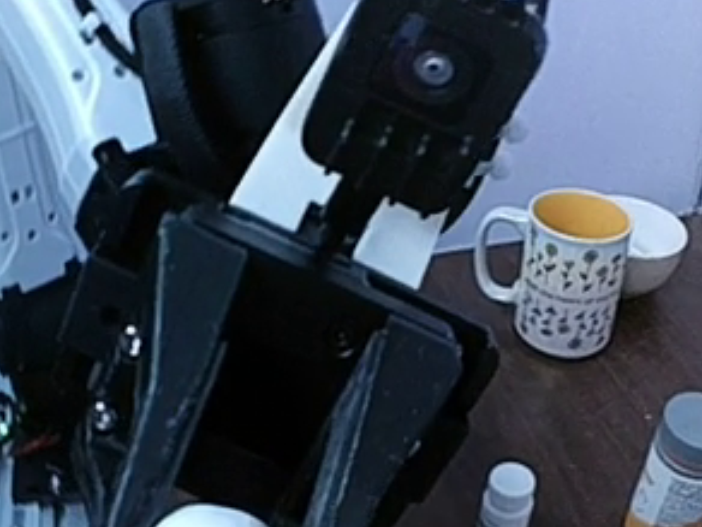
Range to point [92, 128]? Use mm. No need to be exact. Answer: Approximately 309 mm
is point [15, 25] nearer to camera compared to point [347, 429]
(yes/no) Answer: No
How far does point [405, 215] lie from the point of view of this shot? Use mm. No need to be exact. Answer: Approximately 190 mm
Point [400, 90] and point [215, 90]: how much farther off is the second one? Use mm. No need to be exact. Answer: Approximately 86 mm
How far does point [212, 359] lie from the point of view of this shot? Use mm. No need to be exact. Answer: Approximately 150 mm
Work out how far point [15, 25] is from point [347, 429]. Use mm. No need to be exact. Answer: Approximately 268 mm
